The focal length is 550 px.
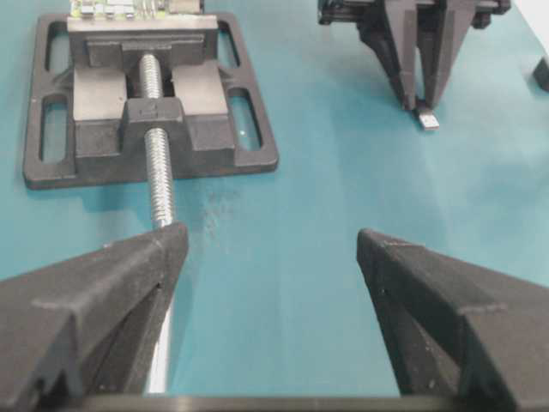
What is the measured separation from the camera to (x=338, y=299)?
33.2 cm

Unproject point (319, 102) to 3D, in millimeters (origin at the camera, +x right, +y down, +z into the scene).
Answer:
(45, -82, 447)

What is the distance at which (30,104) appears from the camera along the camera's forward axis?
0.39 meters

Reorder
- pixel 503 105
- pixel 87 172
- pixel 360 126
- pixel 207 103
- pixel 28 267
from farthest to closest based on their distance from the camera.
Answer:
pixel 503 105
pixel 360 126
pixel 207 103
pixel 87 172
pixel 28 267

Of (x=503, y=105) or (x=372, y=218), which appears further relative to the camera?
(x=503, y=105)

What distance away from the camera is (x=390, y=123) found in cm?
44.1

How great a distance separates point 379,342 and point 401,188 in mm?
125

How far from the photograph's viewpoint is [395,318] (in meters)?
0.14

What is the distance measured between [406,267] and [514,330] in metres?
0.04

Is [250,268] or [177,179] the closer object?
[250,268]

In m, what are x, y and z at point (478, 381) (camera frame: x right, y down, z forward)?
(0.036, 0.030, 0.092)

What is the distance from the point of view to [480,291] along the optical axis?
0.10 meters

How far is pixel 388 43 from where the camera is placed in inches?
17.25

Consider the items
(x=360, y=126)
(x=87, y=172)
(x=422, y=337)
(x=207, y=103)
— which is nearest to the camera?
(x=422, y=337)

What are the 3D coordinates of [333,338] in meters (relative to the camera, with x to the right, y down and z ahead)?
(0.040, 0.079, 0.315)

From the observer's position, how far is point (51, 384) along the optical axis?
86 mm

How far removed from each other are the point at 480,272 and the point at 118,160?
0.902 ft

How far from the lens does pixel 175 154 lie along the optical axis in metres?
0.36

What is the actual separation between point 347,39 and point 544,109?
186mm

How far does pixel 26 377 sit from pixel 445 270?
0.08 metres

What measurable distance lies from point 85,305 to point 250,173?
298 millimetres

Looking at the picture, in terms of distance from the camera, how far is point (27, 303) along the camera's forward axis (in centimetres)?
9.1

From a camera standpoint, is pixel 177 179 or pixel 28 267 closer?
pixel 28 267
